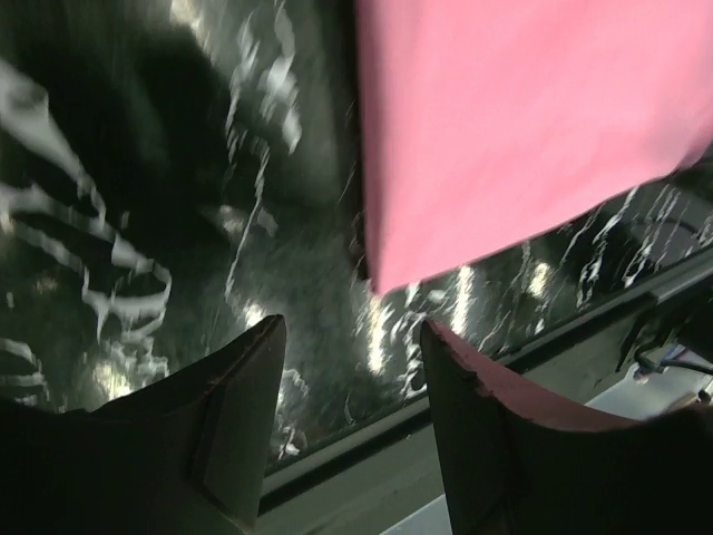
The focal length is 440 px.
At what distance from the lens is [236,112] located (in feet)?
0.43

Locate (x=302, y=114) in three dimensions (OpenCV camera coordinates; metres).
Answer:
(-0.018, -0.052, 0.142)

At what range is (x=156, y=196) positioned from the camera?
133 millimetres

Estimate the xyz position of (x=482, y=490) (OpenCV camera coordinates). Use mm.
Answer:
(24, 41, 82)

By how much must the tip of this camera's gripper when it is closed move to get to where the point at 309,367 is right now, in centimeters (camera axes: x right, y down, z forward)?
(-2.2, 2.7, 6.2)

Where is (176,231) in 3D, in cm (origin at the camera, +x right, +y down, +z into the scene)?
(-6.0, -1.3, 14.2)

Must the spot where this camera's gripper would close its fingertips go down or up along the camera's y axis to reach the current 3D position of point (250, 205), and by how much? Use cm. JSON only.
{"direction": "up", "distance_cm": 4.2}

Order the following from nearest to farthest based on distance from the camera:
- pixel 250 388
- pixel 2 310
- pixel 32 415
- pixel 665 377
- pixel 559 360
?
pixel 32 415 → pixel 250 388 → pixel 2 310 → pixel 559 360 → pixel 665 377

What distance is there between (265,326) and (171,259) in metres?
0.04

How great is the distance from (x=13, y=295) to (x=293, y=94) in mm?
104

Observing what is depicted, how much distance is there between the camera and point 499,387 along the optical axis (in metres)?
0.09

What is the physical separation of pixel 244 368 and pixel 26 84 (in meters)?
0.09

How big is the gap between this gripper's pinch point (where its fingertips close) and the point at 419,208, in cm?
5.6

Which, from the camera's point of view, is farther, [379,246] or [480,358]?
[379,246]

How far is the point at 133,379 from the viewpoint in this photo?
0.539 ft

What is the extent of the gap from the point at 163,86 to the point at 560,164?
0.17 meters

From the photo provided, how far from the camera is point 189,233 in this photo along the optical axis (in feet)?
0.48

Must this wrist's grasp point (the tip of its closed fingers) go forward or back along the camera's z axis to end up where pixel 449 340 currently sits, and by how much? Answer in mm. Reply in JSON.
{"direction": "back", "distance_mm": 30}

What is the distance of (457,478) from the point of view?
101mm

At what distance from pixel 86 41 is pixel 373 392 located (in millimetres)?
207

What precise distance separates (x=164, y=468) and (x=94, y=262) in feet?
0.32

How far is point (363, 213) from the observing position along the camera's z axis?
178 mm

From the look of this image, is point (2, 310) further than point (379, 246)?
No

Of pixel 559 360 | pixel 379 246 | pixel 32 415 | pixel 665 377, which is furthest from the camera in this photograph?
pixel 665 377

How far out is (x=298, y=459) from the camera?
0.25m

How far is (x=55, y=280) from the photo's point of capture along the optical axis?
13.1 cm
